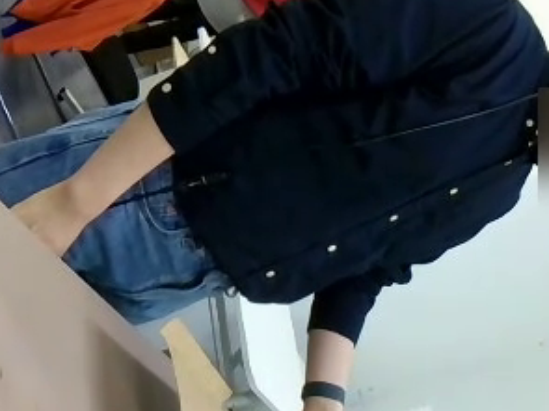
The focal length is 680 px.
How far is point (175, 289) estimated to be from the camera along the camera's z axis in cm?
90.7

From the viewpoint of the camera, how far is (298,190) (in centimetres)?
80.8

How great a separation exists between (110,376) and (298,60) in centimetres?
40.7

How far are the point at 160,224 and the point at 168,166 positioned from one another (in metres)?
0.073

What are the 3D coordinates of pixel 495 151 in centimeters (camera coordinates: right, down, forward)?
(27.1, -7.1, 80.2)

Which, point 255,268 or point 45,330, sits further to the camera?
point 255,268

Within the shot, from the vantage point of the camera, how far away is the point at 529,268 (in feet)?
9.364

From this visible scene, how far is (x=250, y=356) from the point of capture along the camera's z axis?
1361 millimetres

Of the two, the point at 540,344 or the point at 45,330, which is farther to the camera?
the point at 540,344

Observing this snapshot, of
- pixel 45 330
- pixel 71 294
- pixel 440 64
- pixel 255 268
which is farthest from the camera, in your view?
pixel 255 268

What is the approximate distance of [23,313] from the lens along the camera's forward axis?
574 millimetres

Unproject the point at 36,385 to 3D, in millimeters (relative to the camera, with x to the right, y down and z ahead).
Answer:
(-211, 154, 552)

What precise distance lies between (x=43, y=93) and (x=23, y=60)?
0.519ft

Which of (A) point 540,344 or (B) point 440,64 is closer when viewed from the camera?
(B) point 440,64

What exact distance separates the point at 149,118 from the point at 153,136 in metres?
0.023

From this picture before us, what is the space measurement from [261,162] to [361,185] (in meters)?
0.122

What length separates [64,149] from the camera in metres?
0.842

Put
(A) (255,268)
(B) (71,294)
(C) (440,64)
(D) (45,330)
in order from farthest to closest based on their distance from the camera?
(A) (255,268)
(C) (440,64)
(B) (71,294)
(D) (45,330)

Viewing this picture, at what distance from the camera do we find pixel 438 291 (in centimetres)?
292.8

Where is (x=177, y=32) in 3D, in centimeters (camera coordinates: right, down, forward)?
(-36.4, -66.5, 250.5)

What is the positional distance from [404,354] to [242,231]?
2.663m

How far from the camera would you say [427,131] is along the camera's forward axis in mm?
766

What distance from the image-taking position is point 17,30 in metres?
2.175
